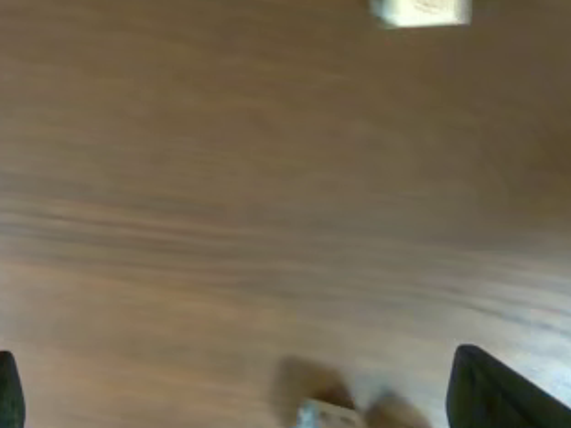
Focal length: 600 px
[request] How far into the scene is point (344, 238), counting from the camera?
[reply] ~0.309 m.
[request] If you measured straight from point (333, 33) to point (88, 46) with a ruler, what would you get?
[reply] ~0.118 m.
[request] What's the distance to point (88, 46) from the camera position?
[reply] ~0.274 m.
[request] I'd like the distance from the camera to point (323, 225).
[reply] ~0.306 m.
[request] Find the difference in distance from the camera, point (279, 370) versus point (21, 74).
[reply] ~0.052 m.
